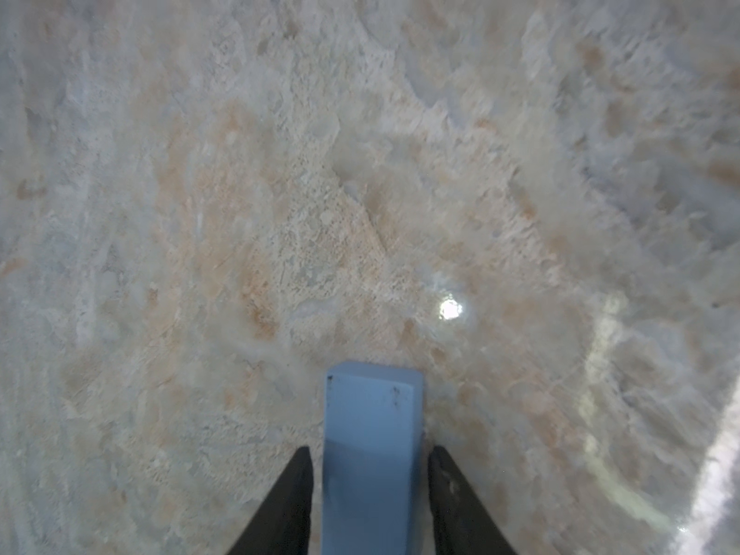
1. What is the depth value of the long block at <370, 413>? Tell me briefly.
Roughly 8.9 centimetres from the viewpoint.
2. Tell me which of the point at <114, 258> and the point at <435, 527> sits nearer to the lens. Answer in a sentence.
Pretty sure it's the point at <435, 527>.
3. Hey, which is nearer the camera, the point at <163, 274> or the point at <517, 427>? Tell me briefly.
The point at <517, 427>.
4. If I'm looking through this camera, how far away is the point at <169, 218>? Tell me briefly.
Depth: 14.1 centimetres.
